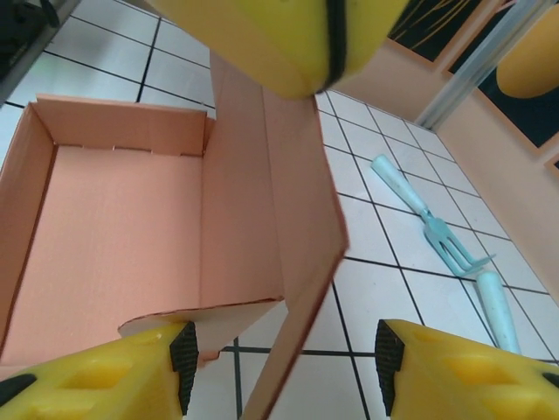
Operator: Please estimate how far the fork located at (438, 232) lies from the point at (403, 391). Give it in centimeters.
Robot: 43.2
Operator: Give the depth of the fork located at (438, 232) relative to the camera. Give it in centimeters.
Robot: 46.5
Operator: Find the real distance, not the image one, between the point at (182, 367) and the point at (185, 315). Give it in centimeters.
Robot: 1.2
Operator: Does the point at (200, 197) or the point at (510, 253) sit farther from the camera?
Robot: point at (510, 253)
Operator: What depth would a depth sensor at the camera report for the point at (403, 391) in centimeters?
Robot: 7.5
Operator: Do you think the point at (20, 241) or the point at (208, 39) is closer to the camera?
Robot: point at (208, 39)
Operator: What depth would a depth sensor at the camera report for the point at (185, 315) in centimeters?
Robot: 8.5
